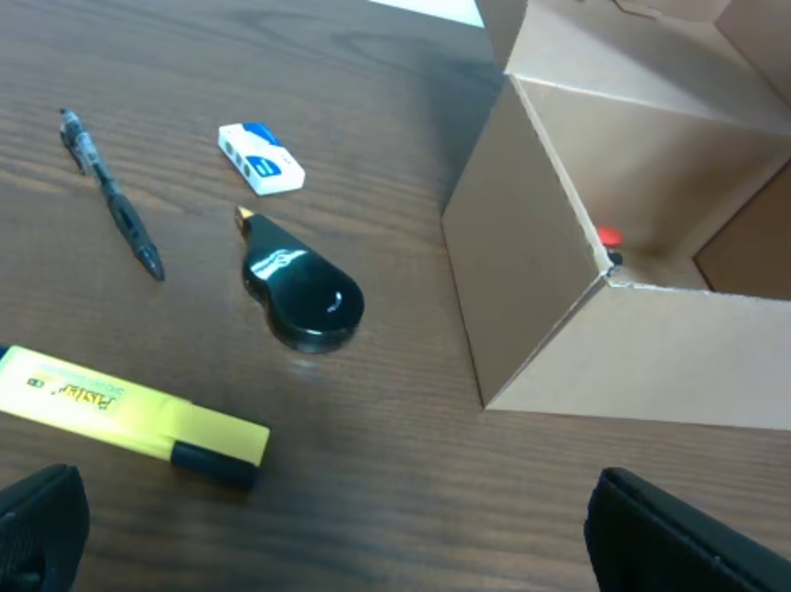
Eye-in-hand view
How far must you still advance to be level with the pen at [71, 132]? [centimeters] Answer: 25.0 cm along the approach axis.
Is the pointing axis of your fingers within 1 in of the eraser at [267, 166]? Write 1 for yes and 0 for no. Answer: 0
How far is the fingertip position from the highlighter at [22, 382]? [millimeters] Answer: It's 162 mm.
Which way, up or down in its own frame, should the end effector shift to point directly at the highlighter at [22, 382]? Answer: Shift down.
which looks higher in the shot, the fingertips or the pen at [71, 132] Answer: In the shot, the pen at [71, 132] appears higher than the fingertips.
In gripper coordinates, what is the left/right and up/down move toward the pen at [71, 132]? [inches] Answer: It's 5.9 in left and 0.9 in up.
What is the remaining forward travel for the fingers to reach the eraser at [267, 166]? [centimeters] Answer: Approx. 24.7 cm.
